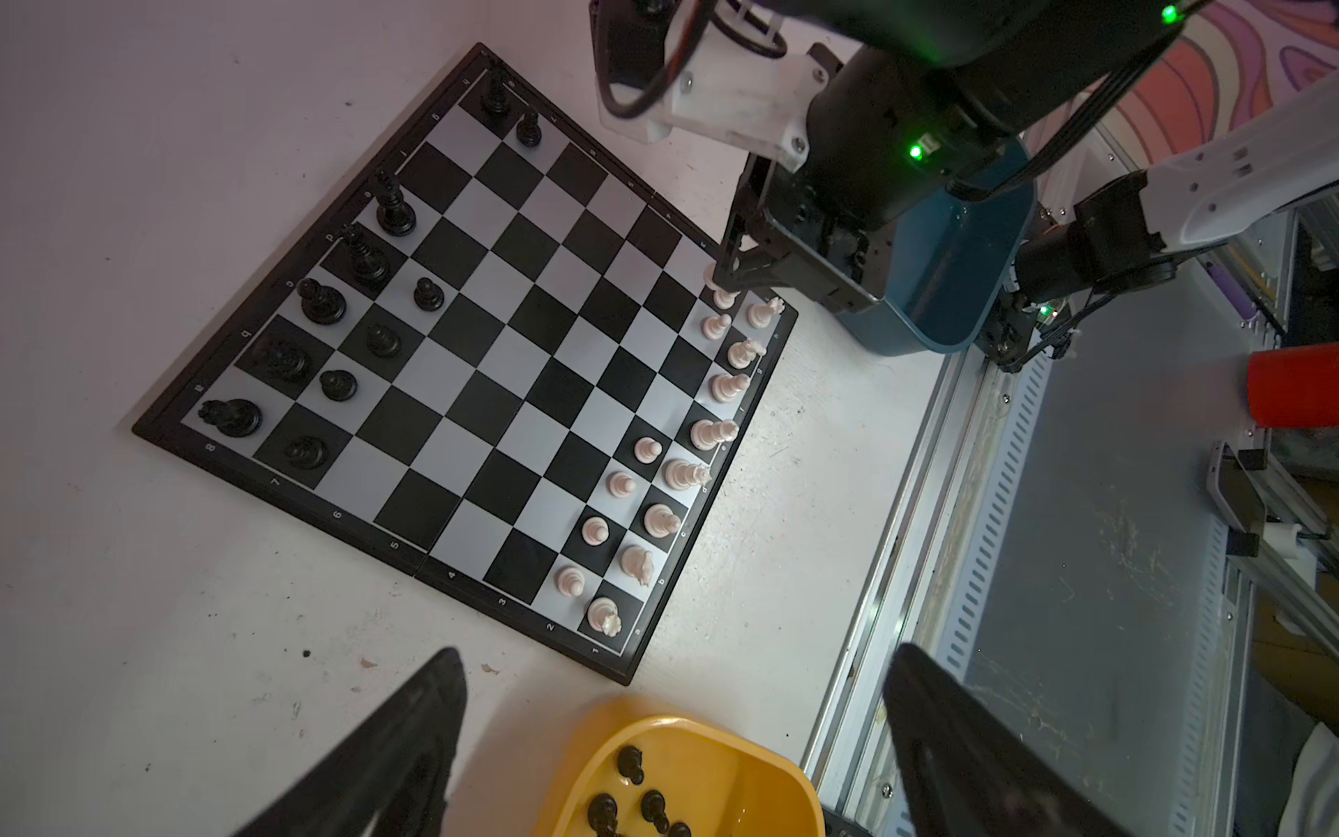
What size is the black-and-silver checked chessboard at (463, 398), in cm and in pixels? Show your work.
Actual size: about 27.9 cm
Edge pixels: (380, 559), (596, 143)
Apparent size = sqrt((596 - 380)^2 + (559 - 143)^2) = 469 px
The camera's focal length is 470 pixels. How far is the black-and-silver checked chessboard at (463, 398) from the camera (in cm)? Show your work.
Distance = focal length * actual size / apparent size = 470 * 27.9 / 469 = 28.0 cm
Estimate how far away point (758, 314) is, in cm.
35.0
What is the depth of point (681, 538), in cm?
31.6
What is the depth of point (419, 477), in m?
0.262
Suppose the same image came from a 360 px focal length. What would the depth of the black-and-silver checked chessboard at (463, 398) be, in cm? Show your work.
Distance = focal length * actual size / apparent size = 360 * 27.9 / 469 = 21.4 cm
